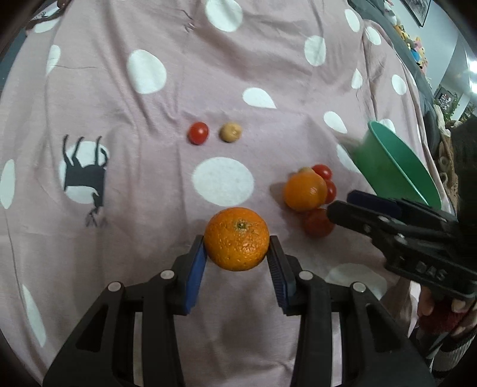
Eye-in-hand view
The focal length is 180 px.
The width across the orange @ (235, 235) works out to 3.8 cm.
Comparing how far the orange @ (235, 235) and the red tomato @ (197, 135) are from the camera, the nearer is the orange.
